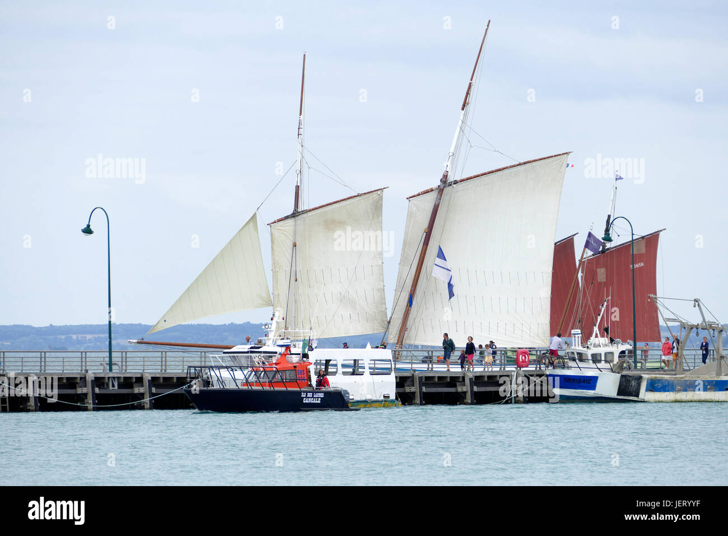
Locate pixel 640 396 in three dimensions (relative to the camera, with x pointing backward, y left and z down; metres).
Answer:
(-50.69, -13.80, 6.39)

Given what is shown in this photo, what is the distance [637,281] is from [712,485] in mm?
47184

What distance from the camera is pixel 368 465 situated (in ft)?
106

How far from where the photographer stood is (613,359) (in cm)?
5519

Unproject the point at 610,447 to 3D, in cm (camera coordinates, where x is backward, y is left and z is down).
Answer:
(-3688, -896, 650)

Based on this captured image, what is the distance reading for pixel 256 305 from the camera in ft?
187

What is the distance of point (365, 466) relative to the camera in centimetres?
3212

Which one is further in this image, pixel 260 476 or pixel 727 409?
pixel 727 409

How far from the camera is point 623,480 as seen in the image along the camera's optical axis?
30094 mm

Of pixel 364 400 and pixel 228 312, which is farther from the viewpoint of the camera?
pixel 228 312

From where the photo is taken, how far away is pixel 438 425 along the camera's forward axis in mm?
42125

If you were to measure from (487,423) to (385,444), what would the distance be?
8159 mm

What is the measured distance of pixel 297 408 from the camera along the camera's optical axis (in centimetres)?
4344

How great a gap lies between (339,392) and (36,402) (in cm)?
1426

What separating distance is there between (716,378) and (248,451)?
27.4 m

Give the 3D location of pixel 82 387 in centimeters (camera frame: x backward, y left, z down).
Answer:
(-4684, 1298, 552)

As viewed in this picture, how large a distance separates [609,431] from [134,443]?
1876 cm

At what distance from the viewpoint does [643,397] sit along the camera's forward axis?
5066 cm

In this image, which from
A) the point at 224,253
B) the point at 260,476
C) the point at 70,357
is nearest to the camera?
the point at 260,476

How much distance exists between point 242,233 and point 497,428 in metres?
21.1

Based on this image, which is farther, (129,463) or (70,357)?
(70,357)

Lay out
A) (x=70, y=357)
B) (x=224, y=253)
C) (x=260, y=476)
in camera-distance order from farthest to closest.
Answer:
(x=224, y=253) → (x=70, y=357) → (x=260, y=476)

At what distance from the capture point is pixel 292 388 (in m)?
43.1
